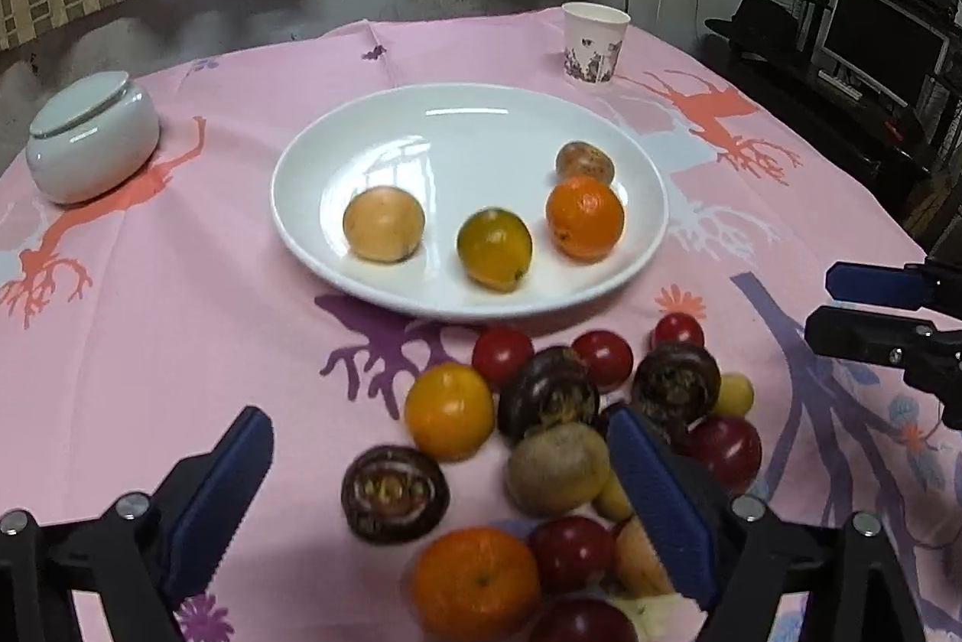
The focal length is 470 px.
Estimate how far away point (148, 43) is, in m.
0.80
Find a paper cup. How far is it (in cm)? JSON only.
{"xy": [593, 43], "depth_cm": 41.1}
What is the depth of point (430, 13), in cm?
97.7
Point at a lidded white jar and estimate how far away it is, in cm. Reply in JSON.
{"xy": [90, 137], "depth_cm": 29.8}
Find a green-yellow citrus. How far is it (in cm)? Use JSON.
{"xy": [493, 249], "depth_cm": 23.3}
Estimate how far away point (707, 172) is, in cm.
34.4
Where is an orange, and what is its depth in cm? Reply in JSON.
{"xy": [583, 219], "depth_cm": 24.5}
